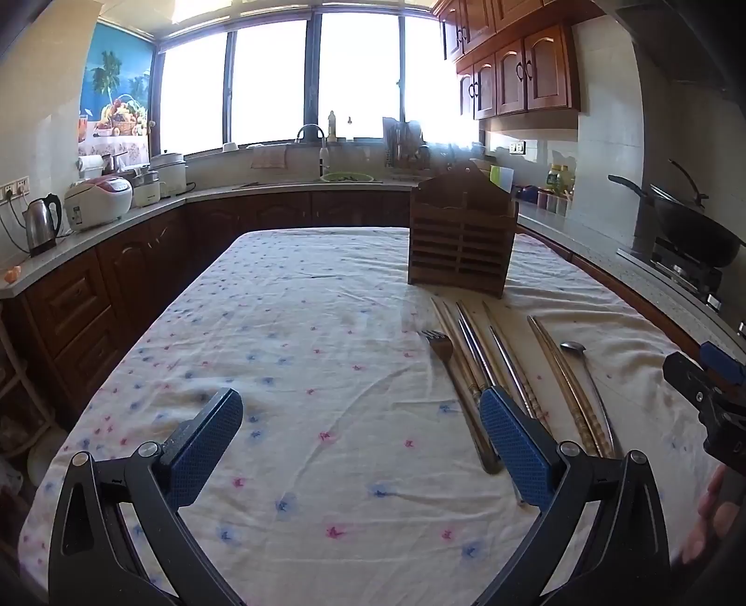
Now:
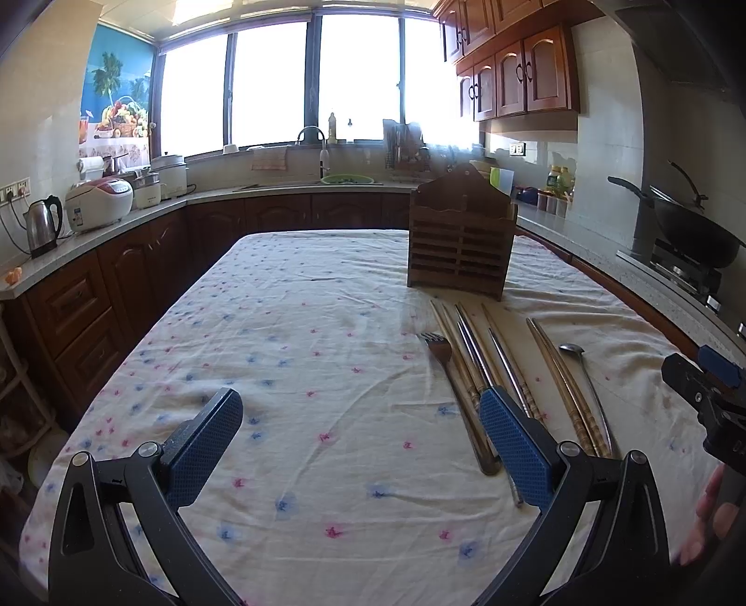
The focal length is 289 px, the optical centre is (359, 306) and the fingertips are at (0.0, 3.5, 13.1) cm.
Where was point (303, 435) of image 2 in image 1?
[303, 434]
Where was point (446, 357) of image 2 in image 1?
[448, 355]
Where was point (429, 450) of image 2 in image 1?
[430, 449]
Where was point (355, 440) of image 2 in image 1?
[356, 439]
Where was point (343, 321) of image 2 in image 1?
[344, 319]
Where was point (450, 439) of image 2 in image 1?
[452, 438]
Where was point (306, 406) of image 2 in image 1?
[306, 405]
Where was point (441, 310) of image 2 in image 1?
[442, 308]
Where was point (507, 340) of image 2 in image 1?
[509, 338]
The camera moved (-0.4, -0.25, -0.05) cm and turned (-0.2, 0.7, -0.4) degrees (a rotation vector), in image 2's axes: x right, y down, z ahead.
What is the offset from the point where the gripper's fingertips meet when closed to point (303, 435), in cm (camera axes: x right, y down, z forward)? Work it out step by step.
Same point in image 1: (303, 434)
Lens distortion: small
Corrected for the turn = (303, 434) rotated by (0.2, -0.7, 0.4) degrees = (299, 433)
Shift in x = 299 - 303 = -4 px, too small to triangulate
Depth ≈ 18.3 cm
Right of the camera ≈ -3.9 cm
Down from the camera ≈ 8.9 cm
From the fingertips = (right, down, depth) - fingertips = (-3.9, 8.9, 18.3) - (0.0, 3.5, 13.1) = (-3.9, 5.4, 5.2) cm
Between the fingers? no
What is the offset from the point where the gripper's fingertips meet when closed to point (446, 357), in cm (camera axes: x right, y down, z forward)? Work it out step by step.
Same point in image 1: (448, 355)
Lens distortion: small
Corrected for the turn = (448, 355) rotated by (0.2, -0.7, 0.4) degrees = (444, 354)
Shift in y = 354 - 357 = -3 px, too small to triangulate
Depth ≈ 26.4 cm
Right of the camera ≈ 8.4 cm
Down from the camera ≈ 4.9 cm
From the fingertips = (right, down, depth) - fingertips = (8.4, 4.9, 26.4) - (0.0, 3.5, 13.1) = (8.4, 1.4, 13.3) cm
Between the fingers? no
